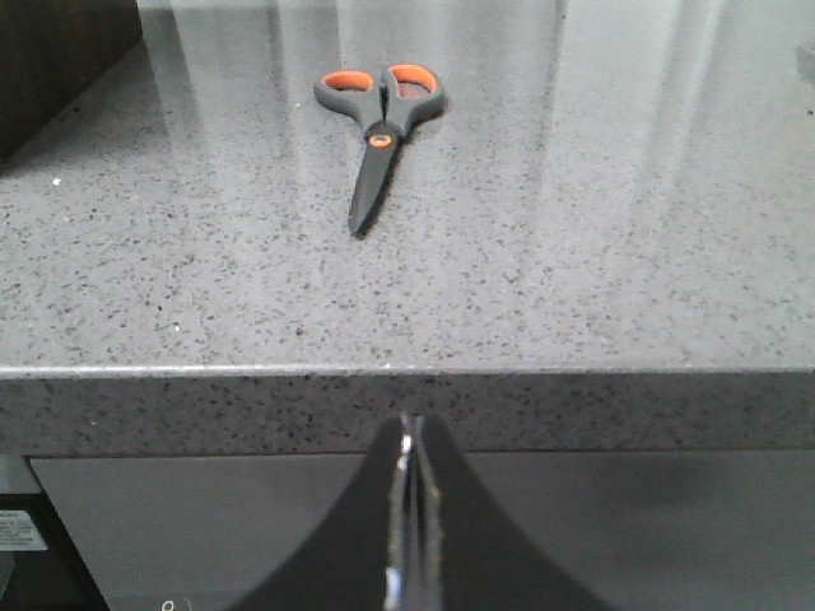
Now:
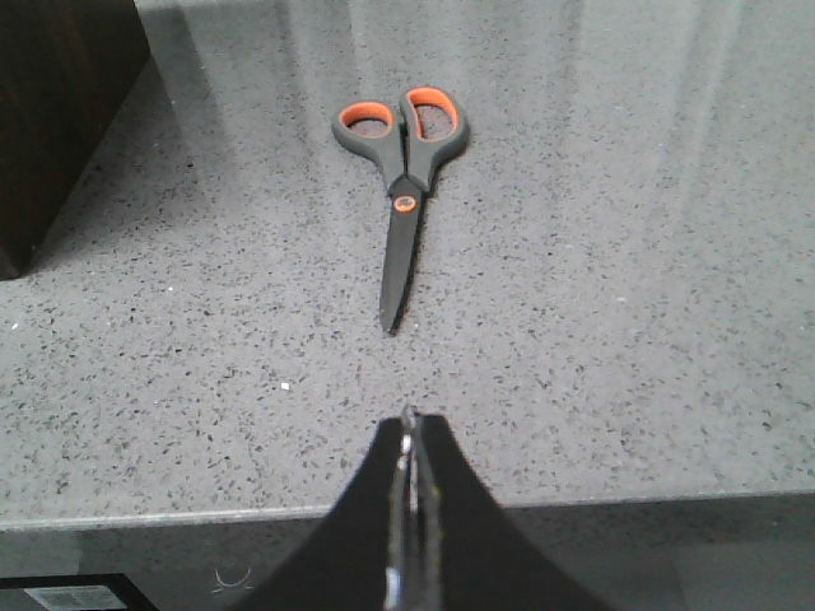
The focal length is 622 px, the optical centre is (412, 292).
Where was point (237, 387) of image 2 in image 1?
[194, 271]
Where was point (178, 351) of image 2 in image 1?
[136, 242]
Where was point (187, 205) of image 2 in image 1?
[162, 139]
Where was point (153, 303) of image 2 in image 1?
[115, 206]
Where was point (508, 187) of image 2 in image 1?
[483, 141]
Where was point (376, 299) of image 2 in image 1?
[345, 213]
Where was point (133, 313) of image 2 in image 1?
[93, 213]
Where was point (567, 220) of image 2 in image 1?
[539, 165]
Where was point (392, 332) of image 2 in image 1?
[360, 237]
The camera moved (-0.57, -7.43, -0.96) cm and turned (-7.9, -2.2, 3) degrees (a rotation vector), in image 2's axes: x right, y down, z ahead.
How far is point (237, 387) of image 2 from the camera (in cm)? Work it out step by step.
Same point in image 1: (194, 271)
Lens distortion: small
With the camera's turn undone = (194, 271) rotated by (7.9, 2.2, -3) degrees = (215, 196)
Parallax in y = 196 - 387 = -191 px
Pixels from centre = 196 - 292 = -96 px
Depth = (focal length * move down - pixels from centre * move ahead) / parallax = (622 * (-7.43) - (-96) * (-0.96)) / (-191) = (-4621.46 - 92.16) / (-191) = -4713.62 / (-191) = 24.7 cm
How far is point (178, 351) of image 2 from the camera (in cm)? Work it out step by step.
Same point in image 1: (136, 242)
Lens distortion: small
With the camera's turn undone = (136, 242) rotated by (7.9, 2.2, -3) degrees = (155, 170)
Parallax in y = 170 - 351 = -181 px
Pixels from centre = 170 - 292 = -122 px
Depth = (focal length * move down - pixels from centre * move ahead) / parallax = (622 * (-7.43) - (-122) * (-0.96)) / (-181) = (-4621.46 - 117.12) / (-181) = -4738.58 / (-181) = 26.2 cm
